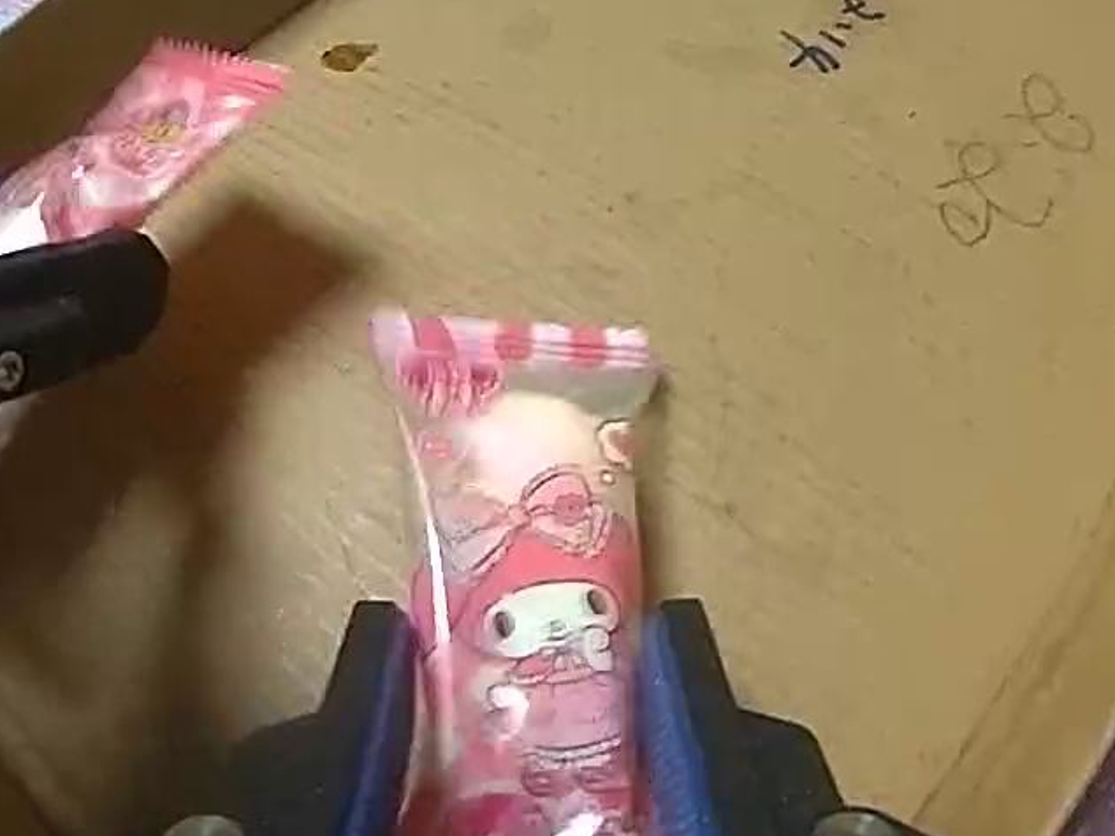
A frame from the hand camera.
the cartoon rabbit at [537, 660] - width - 2.0 cm
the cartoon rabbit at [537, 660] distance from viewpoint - 11.9 cm
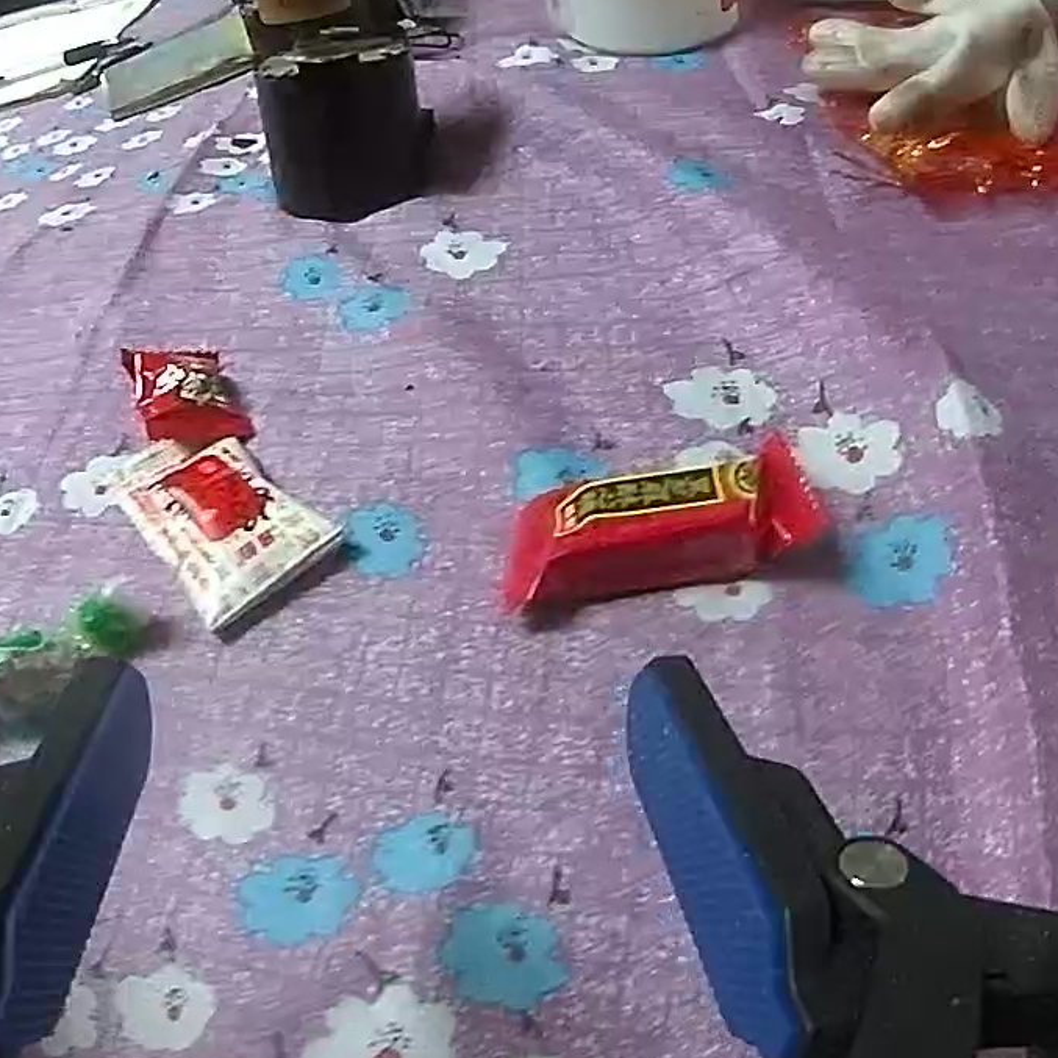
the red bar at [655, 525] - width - 2.6 cm
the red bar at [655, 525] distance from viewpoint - 19.1 cm
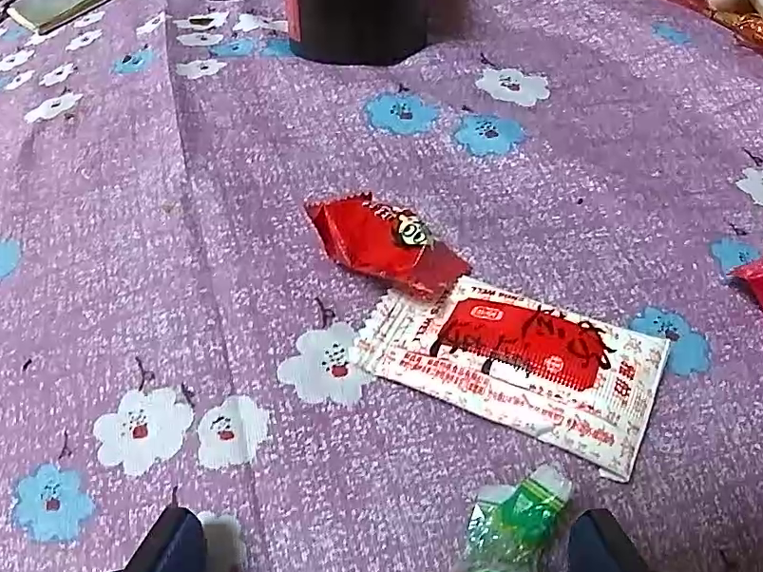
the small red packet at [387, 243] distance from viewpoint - 14.5 cm
